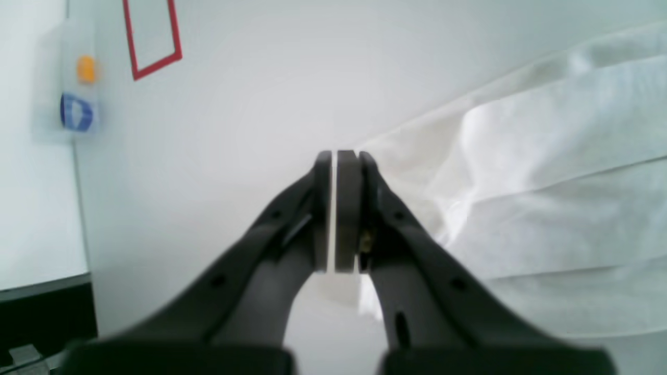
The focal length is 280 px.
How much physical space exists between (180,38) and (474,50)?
12.39 inches

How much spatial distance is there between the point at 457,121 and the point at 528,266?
3.92 inches

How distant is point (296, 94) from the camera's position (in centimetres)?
24.8

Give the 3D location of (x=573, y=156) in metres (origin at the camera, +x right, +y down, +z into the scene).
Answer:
(0.133, -0.019, 0.158)

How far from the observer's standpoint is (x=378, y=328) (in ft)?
0.708

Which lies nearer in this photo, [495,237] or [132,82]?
[495,237]

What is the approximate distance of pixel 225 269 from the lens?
6.5 cm

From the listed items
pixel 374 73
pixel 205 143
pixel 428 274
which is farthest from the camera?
pixel 205 143

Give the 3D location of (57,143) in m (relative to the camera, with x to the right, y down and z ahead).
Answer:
(-0.398, -0.067, 0.394)

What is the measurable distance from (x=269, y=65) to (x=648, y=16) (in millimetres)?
258

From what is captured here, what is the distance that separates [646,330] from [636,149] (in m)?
0.096

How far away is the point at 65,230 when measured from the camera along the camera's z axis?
393 mm

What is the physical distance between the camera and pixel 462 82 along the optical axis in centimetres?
18.6

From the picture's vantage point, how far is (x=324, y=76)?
0.235 meters

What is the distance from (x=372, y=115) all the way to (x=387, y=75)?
3.1 cm

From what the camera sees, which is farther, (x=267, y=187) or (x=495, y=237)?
(x=267, y=187)

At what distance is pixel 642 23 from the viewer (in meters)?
0.145

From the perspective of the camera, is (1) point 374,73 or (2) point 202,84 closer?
(1) point 374,73

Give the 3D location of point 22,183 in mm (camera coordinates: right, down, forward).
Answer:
(-414, -9, 361)

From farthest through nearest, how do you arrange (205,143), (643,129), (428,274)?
(205,143) > (643,129) > (428,274)

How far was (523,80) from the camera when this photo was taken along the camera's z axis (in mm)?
170

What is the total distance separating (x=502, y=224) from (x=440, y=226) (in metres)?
0.037

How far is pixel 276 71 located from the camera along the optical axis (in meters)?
0.258
